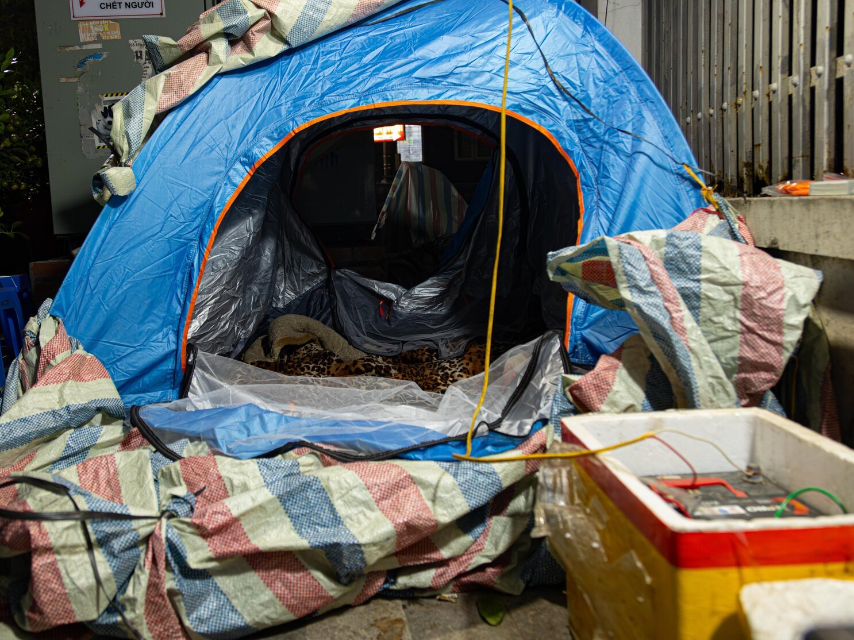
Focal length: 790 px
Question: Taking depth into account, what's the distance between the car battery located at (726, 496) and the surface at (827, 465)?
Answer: The car battery located at (726, 496) and the surface at (827, 465) sit about 0.4 feet from each other.

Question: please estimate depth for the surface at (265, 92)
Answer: Relative to the camera, the surface at (265, 92) sits at a depth of 6.1 feet.

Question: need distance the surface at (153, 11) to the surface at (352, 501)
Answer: In the real scene, the surface at (153, 11) and the surface at (352, 501) are separated by 6.5 feet, point to point.

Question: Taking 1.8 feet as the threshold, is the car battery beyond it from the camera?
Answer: yep

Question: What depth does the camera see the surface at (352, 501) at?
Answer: The surface at (352, 501) appears at a camera distance of 4.5 feet.

